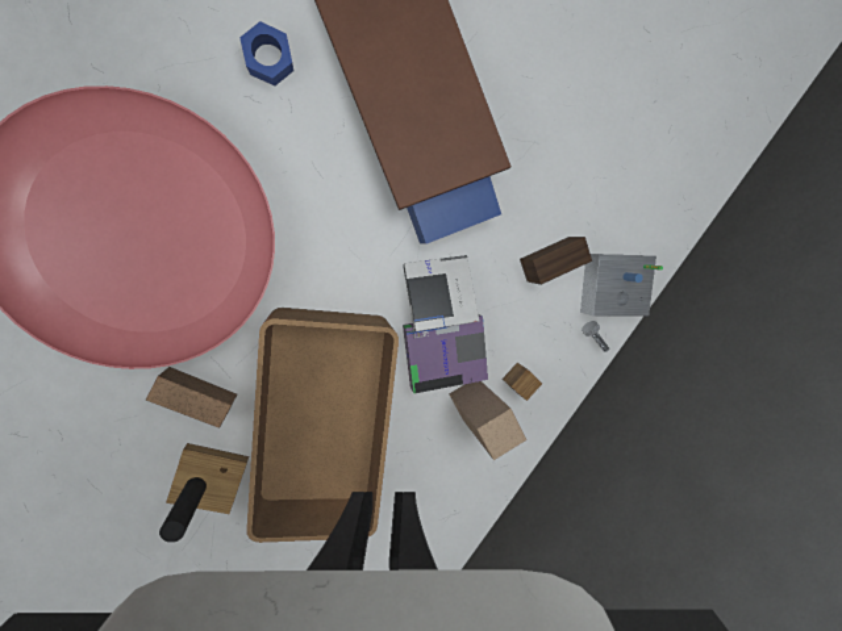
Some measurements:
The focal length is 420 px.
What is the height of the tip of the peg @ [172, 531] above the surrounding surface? 6.8 cm
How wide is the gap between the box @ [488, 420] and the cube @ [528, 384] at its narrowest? 2.5 cm
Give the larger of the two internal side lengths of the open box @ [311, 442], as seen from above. 20.0 cm
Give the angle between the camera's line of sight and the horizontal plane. 74°
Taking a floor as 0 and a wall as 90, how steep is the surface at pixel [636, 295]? 1°
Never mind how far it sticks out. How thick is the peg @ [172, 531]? 1.9 cm
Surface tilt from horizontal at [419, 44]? 10°
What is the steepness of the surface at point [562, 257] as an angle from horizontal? 1°
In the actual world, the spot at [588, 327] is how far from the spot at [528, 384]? 9.9 cm
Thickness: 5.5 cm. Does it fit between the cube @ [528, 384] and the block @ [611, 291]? yes
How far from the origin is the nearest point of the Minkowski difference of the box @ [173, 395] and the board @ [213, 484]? 3.7 cm
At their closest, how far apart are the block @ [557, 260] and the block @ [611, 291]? 1.3 cm
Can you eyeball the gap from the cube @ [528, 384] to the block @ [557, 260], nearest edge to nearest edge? 9.2 cm
